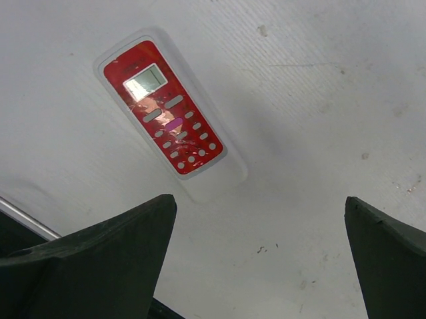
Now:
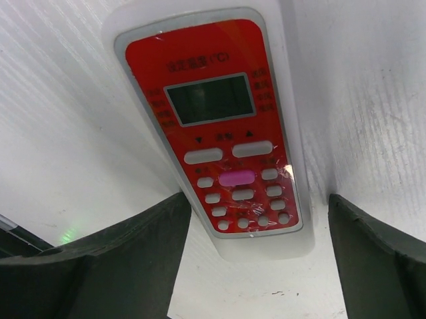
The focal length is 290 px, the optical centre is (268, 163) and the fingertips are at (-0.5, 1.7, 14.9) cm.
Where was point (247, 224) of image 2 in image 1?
[193, 158]
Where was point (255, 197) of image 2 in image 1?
[188, 134]
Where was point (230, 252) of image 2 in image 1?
[196, 192]
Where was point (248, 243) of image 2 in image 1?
[202, 178]
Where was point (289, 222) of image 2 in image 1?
[217, 147]
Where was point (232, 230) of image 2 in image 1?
[188, 169]
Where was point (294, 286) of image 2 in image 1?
[268, 234]
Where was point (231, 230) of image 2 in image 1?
[187, 168]
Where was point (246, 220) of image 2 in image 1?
[192, 156]
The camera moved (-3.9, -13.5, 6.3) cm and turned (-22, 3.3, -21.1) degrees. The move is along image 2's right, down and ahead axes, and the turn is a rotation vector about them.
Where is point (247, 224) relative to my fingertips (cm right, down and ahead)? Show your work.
In image 1: (193, 158)
Lens distortion: small
Without the rotation = (193, 158) rotated by (22, -3.3, 21.1) degrees = (196, 7)
Parallax in y = 7 − 224 = -217 px
Pixels from centre = 7 − 163 = -156 px
Depth = (focal length × move down − pixels from centre × move ahead) / parallax = (290 × (-13.5) − (-156) × 6.3) / (-217) = (-3915 − (-982.8)) / (-217) = -2932.2 / (-217) = 13.5 cm
Right of the camera = (x − centre x) × depth / focal length = (247 − 268) × 13.5 / 290 = -1.0 cm
Down from the camera = (y − centre y) × depth / focal length = (224 − 163) × 13.5 / 290 = 2.8 cm
From the fingertips = (right, down, depth) − fingertips = (-1.0, 2.8, 13.5) − (-0.5, 1.7, 14.9) = (-0.5, 1.1, -1.4) cm
Between the fingers? yes
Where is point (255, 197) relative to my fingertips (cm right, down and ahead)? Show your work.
In image 1: (188, 134)
Lens distortion: small
Without the rotation = (188, 134) rotated by (22, -3.3, 21.1) degrees = (198, -25)
Parallax in y = -25 − 197 = -222 px
Pixels from centre = -25 − 163 = -188 px
Depth = (focal length × move down − pixels from centre × move ahead) / parallax = (290 × (-13.5) − (-188) × 6.3) / (-222) = (-3915 − (-1184.4)) / (-222) = -2730.6 / (-222) = 12.3 cm
Right of the camera = (x − centre x) × depth / focal length = (255 − 268) × 12.3 / 290 = -0.6 cm
Down from the camera = (y − centre y) × depth / focal length = (197 − 163) × 12.3 / 290 = 1.4 cm
From the fingertips = (right, down, depth) − fingertips = (-0.6, 1.4, 12.3) − (-0.5, 1.7, 14.9) = (-0.1, -0.3, -2.6) cm
Between the fingers? no
